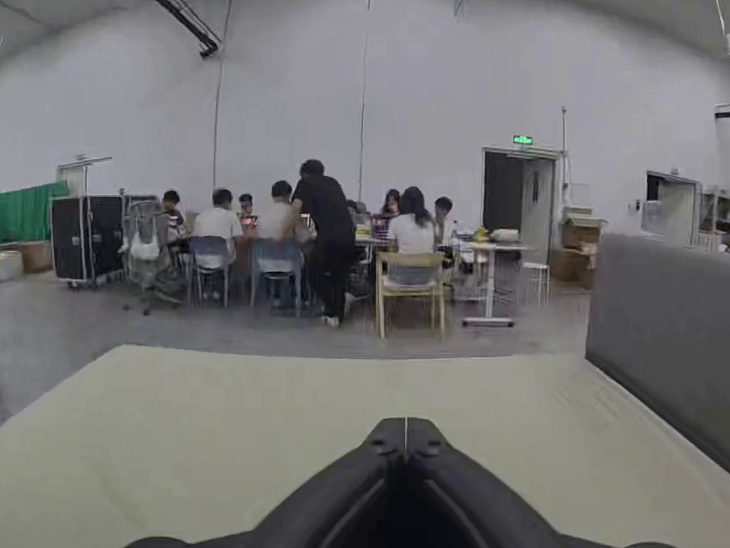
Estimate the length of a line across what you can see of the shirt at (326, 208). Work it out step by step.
Actual size: about 67.0 cm
Opposite edges: (307, 177), (349, 244)
Size in pixels = sqrt((349 - 307)^2 + (244 - 177)^2) = 79 px
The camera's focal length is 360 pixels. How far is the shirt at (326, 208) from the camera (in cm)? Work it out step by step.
Depth = focal length * actual size / size in pixels = 360 * 67.0 / 79 = 305.3 cm
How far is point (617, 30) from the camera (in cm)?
572.0
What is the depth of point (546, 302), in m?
4.233
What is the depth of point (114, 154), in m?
5.152
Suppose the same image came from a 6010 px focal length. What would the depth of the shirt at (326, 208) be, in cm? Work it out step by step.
Depth = focal length * actual size / size in pixels = 6010 * 67.0 / 79 = 5097.1 cm
